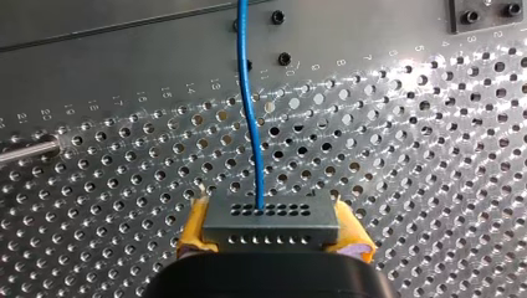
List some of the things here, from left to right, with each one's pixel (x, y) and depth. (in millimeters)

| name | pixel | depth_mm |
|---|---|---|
| silver metal rod | [46, 147] | 292 |
| black screw | [277, 18] | 286 |
| black screw | [285, 58] | 291 |
| black screw | [469, 18] | 277 |

